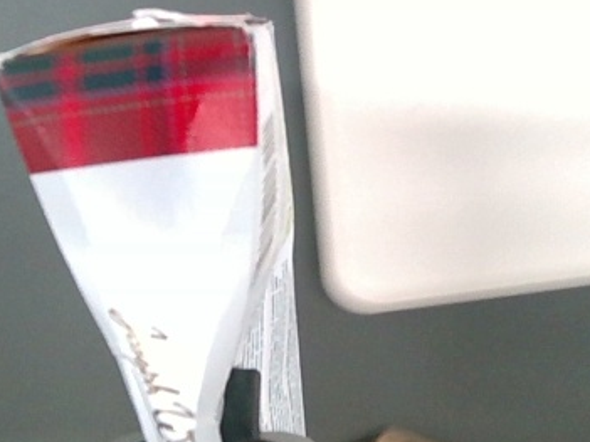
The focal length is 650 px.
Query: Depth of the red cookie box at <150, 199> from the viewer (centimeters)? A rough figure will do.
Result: 10
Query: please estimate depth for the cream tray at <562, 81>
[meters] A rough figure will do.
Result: 0.44
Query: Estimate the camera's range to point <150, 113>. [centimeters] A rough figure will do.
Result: 10
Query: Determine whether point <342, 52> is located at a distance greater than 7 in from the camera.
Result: yes
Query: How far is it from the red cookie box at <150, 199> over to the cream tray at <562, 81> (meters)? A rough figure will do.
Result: 0.40
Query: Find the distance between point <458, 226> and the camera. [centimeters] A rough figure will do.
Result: 47
